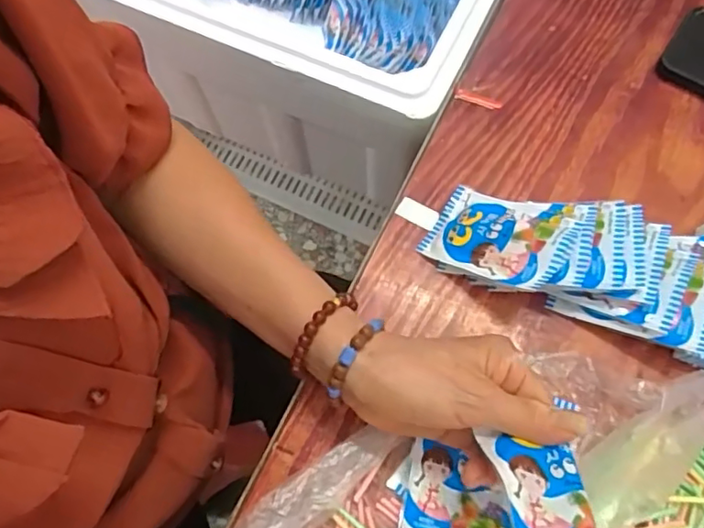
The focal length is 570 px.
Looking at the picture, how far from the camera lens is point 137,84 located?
336mm

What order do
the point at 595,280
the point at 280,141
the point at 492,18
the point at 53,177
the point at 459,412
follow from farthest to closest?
the point at 280,141, the point at 492,18, the point at 595,280, the point at 459,412, the point at 53,177

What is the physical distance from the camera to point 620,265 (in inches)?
15.35

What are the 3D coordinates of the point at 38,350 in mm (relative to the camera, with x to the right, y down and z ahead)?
(-142, 39, 260)

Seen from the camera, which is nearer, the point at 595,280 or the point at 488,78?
the point at 595,280

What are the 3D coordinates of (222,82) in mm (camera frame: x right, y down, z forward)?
(-131, -185, 569)

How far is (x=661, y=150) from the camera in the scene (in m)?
0.462

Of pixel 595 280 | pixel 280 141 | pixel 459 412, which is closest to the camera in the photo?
pixel 459 412

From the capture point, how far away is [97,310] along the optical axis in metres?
0.244

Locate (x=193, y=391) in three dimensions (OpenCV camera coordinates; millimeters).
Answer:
(-121, 97, 441)

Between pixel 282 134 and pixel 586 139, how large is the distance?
0.311 metres

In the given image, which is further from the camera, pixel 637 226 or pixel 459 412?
pixel 637 226

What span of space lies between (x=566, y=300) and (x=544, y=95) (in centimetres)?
18.5

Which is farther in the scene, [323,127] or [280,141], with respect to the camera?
[280,141]

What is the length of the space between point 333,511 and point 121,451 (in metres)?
0.132

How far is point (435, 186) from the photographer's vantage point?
457mm

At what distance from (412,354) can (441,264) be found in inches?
5.04

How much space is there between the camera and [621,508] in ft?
1.073

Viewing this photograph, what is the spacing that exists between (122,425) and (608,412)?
0.311 metres

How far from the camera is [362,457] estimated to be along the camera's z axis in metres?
0.370

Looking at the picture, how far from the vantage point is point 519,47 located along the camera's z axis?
19.75 inches

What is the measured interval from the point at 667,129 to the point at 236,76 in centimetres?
38.9

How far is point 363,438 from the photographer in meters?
0.374
